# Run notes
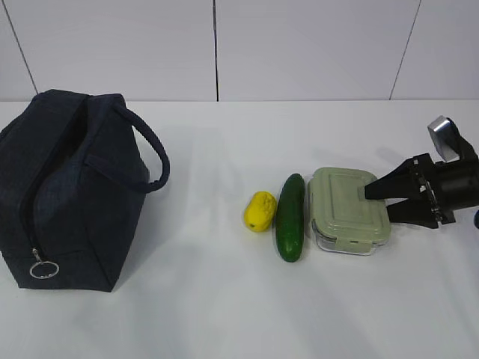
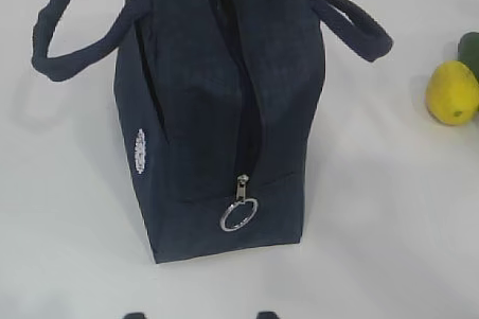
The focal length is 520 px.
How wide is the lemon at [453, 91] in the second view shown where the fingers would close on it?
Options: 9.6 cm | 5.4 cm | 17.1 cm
5.4 cm
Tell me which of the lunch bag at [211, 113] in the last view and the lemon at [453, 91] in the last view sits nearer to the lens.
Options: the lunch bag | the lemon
the lunch bag
